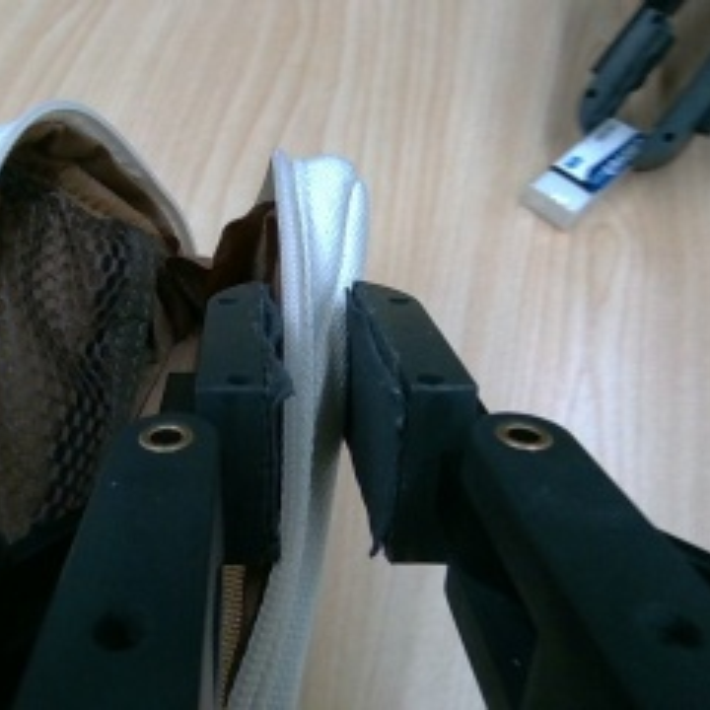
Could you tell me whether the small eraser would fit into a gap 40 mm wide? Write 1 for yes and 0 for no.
1
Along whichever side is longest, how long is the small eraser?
Probably 42 mm.
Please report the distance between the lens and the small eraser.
The camera is 213 mm from the small eraser.
